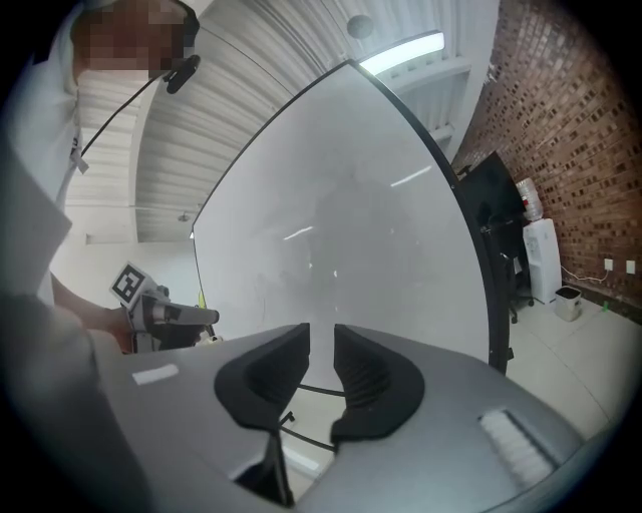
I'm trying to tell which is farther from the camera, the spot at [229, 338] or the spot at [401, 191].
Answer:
The spot at [229, 338]
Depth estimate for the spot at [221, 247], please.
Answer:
~585 millimetres
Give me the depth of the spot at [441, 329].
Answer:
~205 millimetres
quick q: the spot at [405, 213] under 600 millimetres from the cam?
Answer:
Yes
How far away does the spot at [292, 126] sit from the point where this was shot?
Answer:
~365 millimetres
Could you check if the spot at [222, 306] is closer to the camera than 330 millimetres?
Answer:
No
